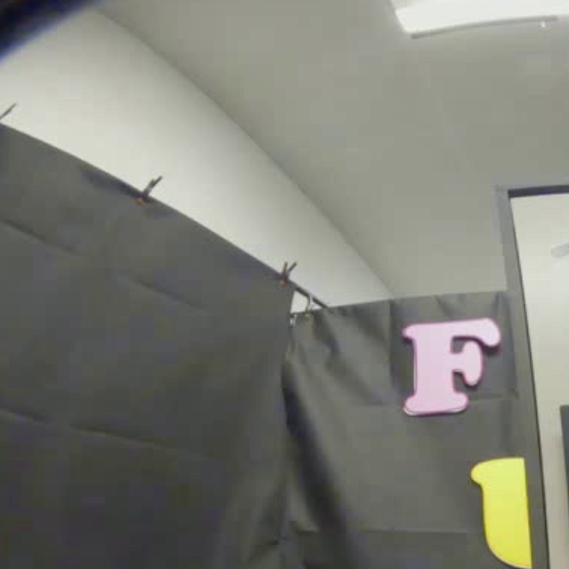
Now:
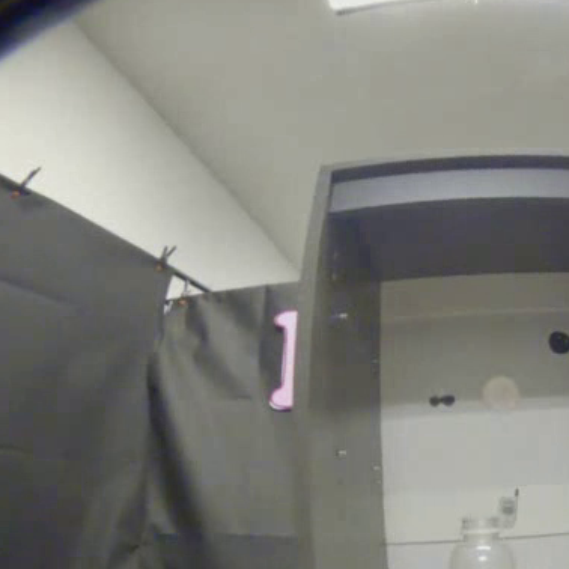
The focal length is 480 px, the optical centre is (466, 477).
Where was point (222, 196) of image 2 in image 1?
[313, 219]
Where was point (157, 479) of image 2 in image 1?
[295, 479]
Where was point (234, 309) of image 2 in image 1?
[360, 322]
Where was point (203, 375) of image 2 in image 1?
[336, 382]
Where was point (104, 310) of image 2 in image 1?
[238, 322]
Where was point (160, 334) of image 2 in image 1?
[290, 344]
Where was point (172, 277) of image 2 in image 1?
[294, 292]
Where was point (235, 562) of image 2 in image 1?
[378, 554]
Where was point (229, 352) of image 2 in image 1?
[360, 362]
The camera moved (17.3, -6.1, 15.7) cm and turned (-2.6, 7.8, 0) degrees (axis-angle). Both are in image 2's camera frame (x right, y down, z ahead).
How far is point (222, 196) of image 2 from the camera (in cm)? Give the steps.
Same point in image 1: (313, 219)
Lens distortion: too large to triangulate
Depth ≈ 227.2 cm
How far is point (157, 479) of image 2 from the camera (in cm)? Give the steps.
Same point in image 1: (295, 479)
Lens distortion: too large to triangulate
Depth ≈ 118.9 cm
